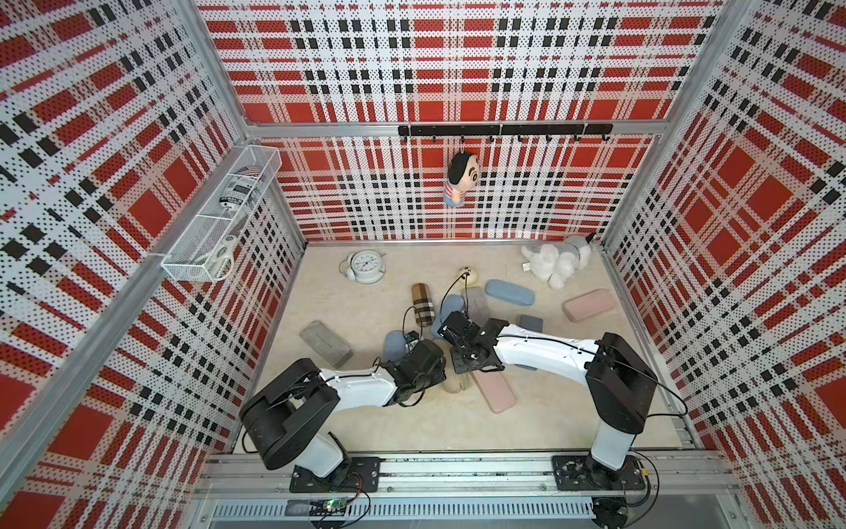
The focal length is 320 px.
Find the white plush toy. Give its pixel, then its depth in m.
(553, 266), 1.067 m
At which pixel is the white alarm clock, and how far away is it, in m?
(367, 267), 1.107 m
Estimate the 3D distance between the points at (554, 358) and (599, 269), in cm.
76.9
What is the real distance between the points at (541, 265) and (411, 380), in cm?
60.0
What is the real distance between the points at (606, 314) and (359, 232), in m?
0.927
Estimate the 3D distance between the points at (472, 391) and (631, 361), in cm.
47.1
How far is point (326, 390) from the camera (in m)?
0.470
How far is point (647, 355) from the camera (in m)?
0.963
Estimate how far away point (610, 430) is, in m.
0.546
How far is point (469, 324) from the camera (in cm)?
69.8
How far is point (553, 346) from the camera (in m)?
0.536
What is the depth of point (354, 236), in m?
1.278
